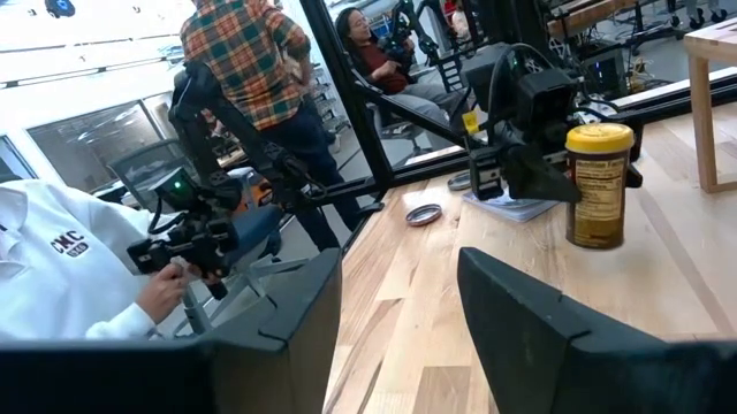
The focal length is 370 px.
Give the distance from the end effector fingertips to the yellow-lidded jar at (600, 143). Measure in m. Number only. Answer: 0.283
